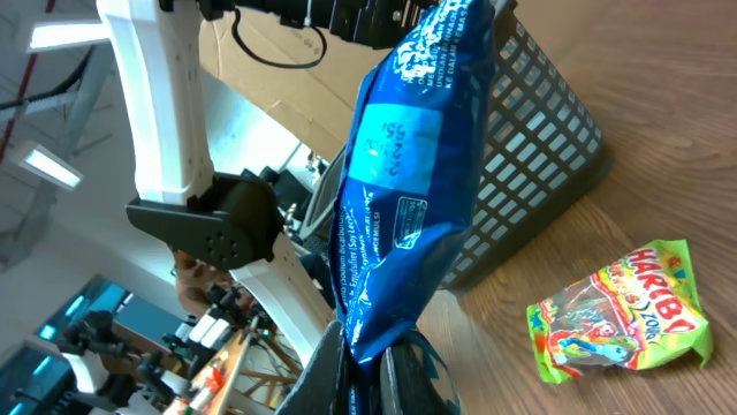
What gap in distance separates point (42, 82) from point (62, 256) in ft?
6.68

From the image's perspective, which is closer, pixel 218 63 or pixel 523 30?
pixel 523 30

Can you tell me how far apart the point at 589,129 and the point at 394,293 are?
517mm

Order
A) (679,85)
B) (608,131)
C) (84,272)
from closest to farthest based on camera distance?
(679,85) < (608,131) < (84,272)

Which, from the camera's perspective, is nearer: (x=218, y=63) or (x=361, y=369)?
(x=361, y=369)

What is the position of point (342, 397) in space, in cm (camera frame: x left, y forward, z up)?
(0.4, 7.1, -3.6)

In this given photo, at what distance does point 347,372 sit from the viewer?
0.08 metres

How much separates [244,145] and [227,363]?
7.867 feet

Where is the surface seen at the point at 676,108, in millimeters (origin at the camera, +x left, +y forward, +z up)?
(-411, 489, 128)

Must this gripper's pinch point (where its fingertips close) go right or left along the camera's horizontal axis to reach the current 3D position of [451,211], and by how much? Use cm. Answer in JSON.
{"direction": "right", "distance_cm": 1.8}

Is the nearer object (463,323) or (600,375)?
(600,375)

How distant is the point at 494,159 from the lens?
19.36 inches

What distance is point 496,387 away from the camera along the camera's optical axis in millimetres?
458

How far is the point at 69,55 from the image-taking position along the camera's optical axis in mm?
3391

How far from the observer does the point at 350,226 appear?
0.272 ft

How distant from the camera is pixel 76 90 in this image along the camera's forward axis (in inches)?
143.59

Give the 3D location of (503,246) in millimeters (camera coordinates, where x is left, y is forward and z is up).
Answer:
(-213, 573, -62)

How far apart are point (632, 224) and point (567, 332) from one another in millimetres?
167

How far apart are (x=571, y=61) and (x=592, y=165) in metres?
0.40

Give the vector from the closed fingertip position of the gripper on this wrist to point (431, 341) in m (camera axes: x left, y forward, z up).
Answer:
(-0.110, 0.525, -0.191)

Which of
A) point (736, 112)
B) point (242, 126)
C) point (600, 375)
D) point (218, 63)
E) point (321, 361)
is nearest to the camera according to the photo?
point (321, 361)

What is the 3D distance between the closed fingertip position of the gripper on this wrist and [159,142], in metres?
0.32

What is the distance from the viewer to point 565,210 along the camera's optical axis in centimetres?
54.3

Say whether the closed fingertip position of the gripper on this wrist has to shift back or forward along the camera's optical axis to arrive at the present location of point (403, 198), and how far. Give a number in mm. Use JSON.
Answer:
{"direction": "back", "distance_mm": 18}

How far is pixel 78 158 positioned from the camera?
13.677 ft

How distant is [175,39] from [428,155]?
0.30m

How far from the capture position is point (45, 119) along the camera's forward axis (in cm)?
360.9
